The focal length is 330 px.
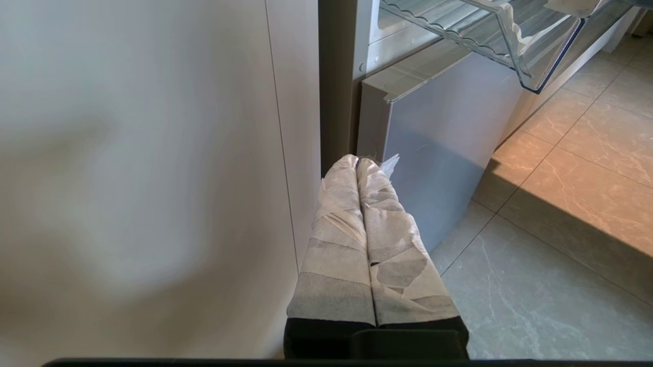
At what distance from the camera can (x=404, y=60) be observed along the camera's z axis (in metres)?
0.468

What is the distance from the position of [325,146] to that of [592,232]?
4.050 ft

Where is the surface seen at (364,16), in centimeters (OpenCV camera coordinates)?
(4.6, -19.3, 38.1)

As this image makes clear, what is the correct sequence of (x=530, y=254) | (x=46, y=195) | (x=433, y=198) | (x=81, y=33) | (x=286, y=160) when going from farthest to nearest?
(x=530, y=254) > (x=433, y=198) > (x=286, y=160) > (x=46, y=195) > (x=81, y=33)

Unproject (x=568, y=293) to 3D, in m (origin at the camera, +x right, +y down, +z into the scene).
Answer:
(0.790, 0.347, 1.075)

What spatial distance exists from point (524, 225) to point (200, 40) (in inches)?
52.00

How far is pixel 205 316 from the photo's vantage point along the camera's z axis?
0.519 metres

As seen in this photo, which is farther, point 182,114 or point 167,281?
point 167,281

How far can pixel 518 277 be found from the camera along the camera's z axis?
1.110 meters

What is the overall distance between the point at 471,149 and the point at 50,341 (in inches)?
31.29

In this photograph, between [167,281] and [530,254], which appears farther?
[530,254]

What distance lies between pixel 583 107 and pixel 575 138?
12.13 inches

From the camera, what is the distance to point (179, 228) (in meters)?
0.378

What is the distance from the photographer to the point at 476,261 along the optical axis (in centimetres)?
115.0

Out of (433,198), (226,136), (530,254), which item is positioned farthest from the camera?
(530,254)

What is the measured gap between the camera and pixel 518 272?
1121 millimetres

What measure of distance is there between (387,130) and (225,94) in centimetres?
20.4

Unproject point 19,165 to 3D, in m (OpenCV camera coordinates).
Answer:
(-0.213, -0.014, 0.237)

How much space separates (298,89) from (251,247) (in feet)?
0.814

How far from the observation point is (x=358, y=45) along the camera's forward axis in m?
0.402

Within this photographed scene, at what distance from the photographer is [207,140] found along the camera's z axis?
1.117 ft

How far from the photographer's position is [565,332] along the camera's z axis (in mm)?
995

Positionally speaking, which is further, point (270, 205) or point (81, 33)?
point (270, 205)
